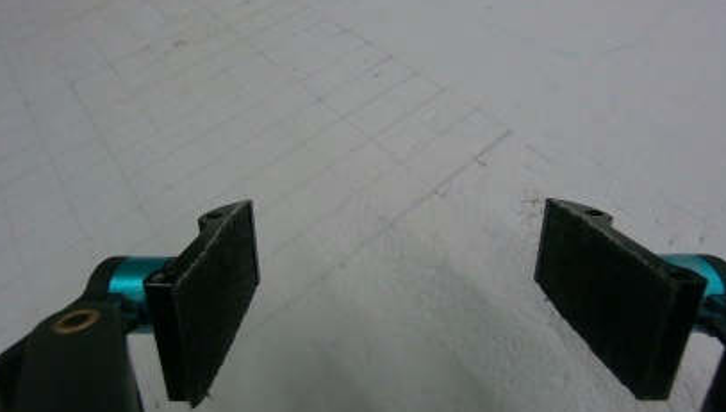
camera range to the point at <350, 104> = 19.0 centimeters.
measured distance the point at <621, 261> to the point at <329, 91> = 15.6 centimeters.
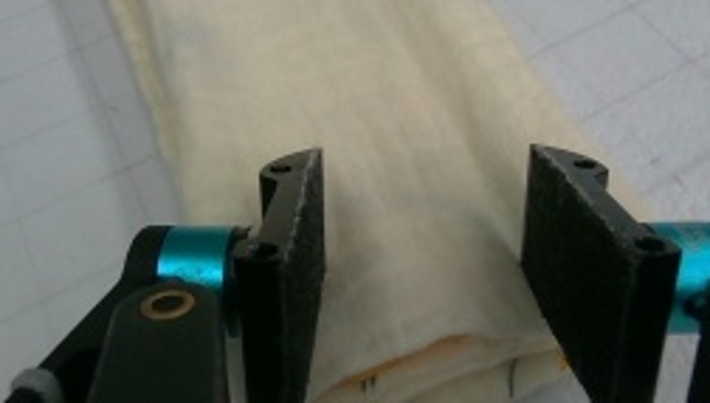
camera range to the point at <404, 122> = 12.1 centimeters.
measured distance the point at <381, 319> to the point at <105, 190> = 6.8 centimeters.
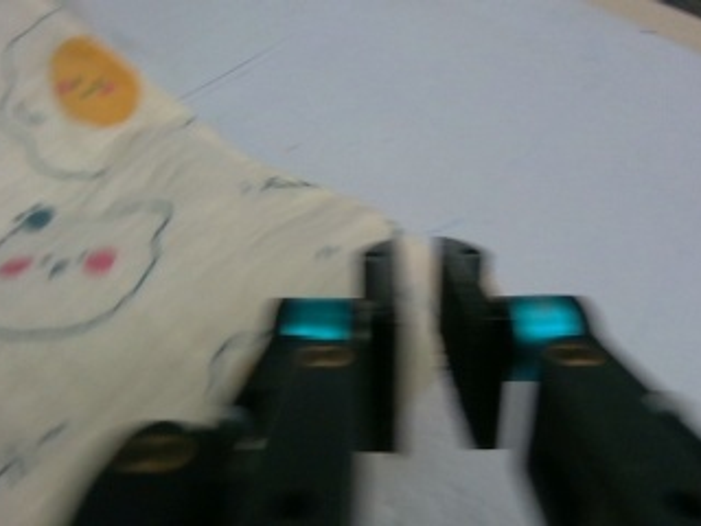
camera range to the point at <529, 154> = 19.5 centimeters.
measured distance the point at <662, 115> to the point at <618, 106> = 1.9 centimeters.
